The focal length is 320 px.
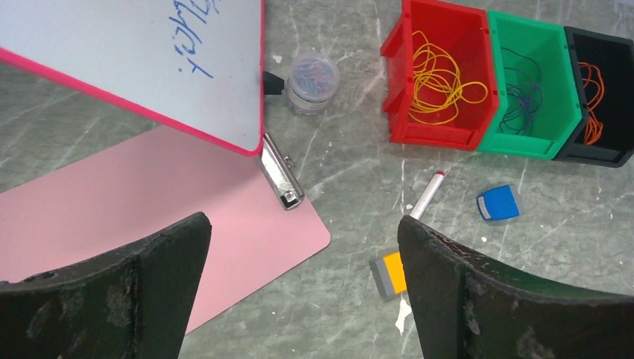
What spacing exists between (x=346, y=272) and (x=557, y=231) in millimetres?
317

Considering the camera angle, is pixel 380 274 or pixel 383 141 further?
pixel 383 141

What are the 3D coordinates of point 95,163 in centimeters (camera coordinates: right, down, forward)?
(-24.2, -2.0, 35.0)

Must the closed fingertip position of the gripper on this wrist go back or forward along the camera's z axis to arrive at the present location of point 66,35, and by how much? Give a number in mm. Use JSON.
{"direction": "forward", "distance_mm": 46}

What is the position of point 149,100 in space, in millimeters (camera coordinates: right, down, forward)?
(-126, -61, 243)

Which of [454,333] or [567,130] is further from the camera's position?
[567,130]

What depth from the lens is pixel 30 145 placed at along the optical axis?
343 millimetres

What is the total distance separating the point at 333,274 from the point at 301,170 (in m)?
0.13

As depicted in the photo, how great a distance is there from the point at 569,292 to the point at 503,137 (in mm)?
408

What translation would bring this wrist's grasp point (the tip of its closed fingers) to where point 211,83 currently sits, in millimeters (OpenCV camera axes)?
(-93, -111, 158)

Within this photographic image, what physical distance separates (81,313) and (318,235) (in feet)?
1.04

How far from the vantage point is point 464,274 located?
3.29 inches

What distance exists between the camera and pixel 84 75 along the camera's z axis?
0.20 m

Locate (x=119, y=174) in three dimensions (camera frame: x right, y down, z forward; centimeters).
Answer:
(-21.6, -0.8, 35.2)

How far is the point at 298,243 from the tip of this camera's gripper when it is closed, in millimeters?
229

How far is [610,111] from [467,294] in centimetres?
58.0

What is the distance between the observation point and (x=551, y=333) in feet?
0.18

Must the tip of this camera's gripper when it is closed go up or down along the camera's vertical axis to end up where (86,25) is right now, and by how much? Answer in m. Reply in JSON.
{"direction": "up", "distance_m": 0.118}

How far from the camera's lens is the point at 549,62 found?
0.45 meters

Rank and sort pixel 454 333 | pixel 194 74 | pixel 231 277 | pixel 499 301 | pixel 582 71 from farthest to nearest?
pixel 582 71 → pixel 231 277 → pixel 194 74 → pixel 454 333 → pixel 499 301

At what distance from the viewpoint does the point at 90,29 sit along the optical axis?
0.21 m

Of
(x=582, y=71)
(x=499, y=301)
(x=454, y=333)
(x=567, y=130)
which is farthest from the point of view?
(x=582, y=71)

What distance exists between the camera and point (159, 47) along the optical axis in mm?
257

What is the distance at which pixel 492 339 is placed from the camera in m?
0.07

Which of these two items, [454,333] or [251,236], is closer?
[454,333]

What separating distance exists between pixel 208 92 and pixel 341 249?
0.23 meters

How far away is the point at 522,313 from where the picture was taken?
0.198ft
